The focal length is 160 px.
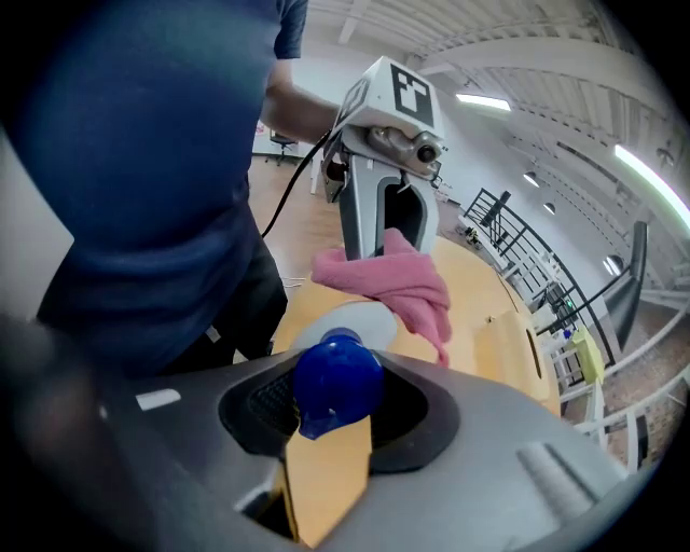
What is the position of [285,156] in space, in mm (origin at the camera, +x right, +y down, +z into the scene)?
(-1287, -2561, 3108)

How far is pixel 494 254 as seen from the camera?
7.852ft

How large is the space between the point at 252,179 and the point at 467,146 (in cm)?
486.8

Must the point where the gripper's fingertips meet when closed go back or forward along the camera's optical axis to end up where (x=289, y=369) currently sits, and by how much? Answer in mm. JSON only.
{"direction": "back", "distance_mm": 29}

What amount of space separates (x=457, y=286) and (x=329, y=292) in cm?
39.7

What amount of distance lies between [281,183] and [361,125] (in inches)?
110.35

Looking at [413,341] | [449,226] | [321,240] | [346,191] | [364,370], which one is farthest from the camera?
[449,226]

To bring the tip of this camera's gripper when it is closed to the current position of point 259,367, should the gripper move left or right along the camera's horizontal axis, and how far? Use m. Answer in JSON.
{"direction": "left", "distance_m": 0.033}

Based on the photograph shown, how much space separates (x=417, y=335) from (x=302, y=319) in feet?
0.732

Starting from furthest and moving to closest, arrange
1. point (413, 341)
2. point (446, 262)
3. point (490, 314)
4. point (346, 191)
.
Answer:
1. point (446, 262)
2. point (490, 314)
3. point (413, 341)
4. point (346, 191)

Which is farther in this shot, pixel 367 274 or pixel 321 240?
pixel 321 240

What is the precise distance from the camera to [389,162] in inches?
4.74

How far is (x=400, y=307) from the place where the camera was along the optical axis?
101 mm

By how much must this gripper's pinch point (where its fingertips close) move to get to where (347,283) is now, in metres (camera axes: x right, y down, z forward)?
(0.010, -0.045, 0.001)

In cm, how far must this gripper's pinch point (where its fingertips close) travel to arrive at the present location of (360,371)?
3.9

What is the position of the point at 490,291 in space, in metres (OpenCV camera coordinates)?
(0.537, 0.076, 0.472)

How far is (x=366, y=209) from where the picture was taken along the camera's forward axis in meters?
0.114

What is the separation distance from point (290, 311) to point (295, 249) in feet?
4.291

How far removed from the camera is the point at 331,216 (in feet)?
6.617

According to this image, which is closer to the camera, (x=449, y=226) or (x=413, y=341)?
(x=413, y=341)

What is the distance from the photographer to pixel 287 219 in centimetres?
178.2

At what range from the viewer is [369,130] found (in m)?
0.110

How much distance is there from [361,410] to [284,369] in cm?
4.6

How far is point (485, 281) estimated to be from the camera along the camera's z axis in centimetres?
50.8

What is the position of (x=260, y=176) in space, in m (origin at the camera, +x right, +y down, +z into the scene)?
(-1.437, -1.657, 2.439)

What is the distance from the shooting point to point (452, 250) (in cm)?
59.1

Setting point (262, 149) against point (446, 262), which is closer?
point (446, 262)
